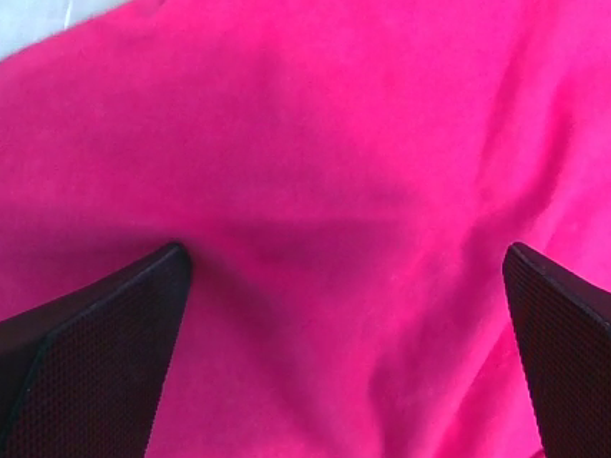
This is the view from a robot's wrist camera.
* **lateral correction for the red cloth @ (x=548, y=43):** Right.
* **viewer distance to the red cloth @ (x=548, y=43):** 19cm.
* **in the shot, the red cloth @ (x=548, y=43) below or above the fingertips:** Above.
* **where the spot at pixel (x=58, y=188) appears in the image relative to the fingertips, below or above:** Above.
